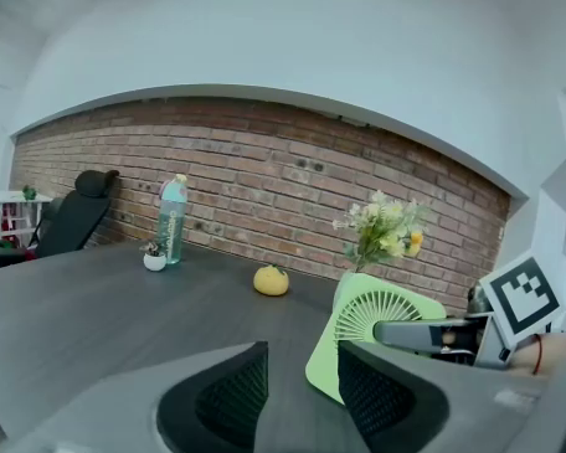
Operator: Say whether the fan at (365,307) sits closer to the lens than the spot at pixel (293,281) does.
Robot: Yep.
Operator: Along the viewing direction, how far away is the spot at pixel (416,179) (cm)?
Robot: ~69.8cm.
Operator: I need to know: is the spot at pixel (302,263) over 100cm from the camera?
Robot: Nope.
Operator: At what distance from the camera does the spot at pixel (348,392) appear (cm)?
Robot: ~8.1cm.
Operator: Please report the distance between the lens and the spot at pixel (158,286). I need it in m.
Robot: ~0.411m.
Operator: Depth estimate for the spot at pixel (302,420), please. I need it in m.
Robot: ~0.155m.
